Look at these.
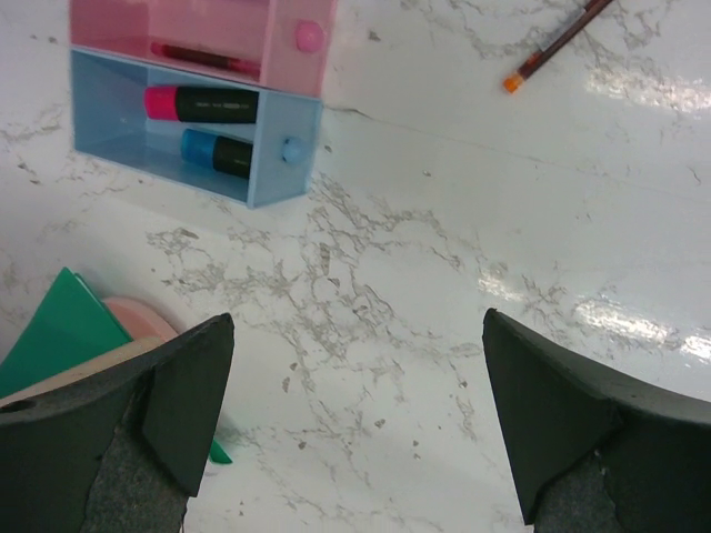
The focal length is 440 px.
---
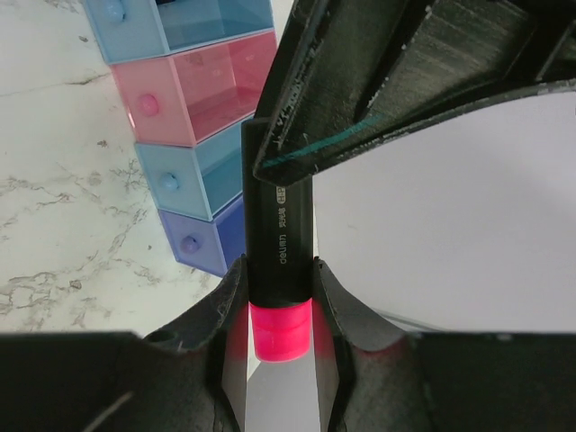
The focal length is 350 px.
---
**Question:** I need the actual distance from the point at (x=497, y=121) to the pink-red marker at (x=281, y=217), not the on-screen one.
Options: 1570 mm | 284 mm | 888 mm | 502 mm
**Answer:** 502 mm

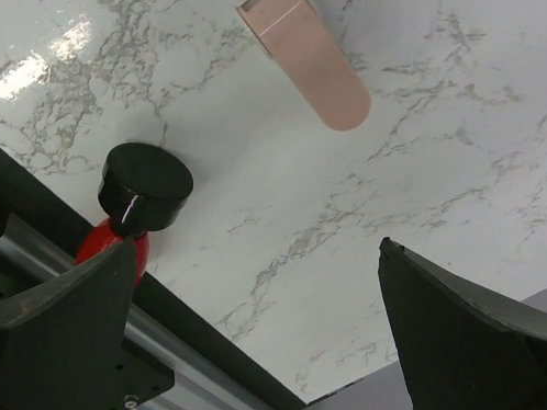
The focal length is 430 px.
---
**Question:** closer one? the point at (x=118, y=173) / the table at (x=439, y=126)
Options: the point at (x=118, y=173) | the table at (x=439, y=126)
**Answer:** the point at (x=118, y=173)

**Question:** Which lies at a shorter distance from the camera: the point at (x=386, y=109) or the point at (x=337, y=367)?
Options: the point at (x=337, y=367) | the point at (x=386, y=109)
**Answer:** the point at (x=386, y=109)

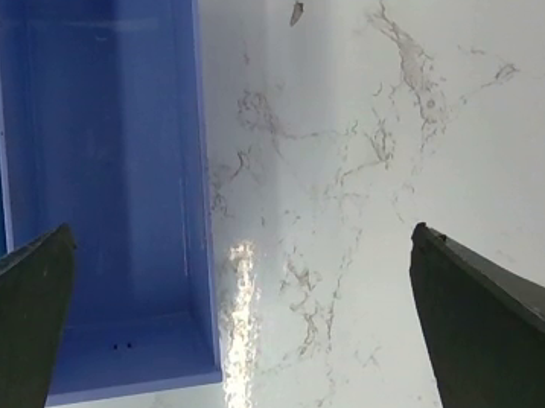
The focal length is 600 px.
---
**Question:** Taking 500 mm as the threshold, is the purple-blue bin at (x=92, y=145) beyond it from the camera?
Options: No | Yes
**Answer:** No

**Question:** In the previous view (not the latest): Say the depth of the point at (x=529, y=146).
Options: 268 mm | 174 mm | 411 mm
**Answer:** 268 mm

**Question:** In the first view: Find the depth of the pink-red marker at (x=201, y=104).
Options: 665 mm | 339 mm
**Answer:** 339 mm

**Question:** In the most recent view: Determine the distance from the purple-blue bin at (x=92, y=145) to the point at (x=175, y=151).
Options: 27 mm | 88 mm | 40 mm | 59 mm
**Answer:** 40 mm

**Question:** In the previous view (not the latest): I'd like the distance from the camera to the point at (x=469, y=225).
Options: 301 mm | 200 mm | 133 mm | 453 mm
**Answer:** 301 mm

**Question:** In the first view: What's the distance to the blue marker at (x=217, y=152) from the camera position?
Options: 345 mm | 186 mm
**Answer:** 345 mm

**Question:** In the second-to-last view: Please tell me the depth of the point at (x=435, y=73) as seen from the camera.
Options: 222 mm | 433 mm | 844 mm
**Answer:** 222 mm

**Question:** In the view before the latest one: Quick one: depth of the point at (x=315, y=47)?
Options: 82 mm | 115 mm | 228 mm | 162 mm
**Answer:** 162 mm

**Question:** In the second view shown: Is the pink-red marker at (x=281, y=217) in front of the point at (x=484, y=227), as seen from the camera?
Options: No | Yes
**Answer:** Yes

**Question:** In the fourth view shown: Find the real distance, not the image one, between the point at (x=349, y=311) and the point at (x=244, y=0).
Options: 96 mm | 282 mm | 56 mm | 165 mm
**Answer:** 165 mm

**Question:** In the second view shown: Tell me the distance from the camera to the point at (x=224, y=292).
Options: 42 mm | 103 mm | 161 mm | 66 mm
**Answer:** 103 mm

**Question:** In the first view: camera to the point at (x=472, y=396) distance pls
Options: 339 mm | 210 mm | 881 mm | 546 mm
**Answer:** 339 mm

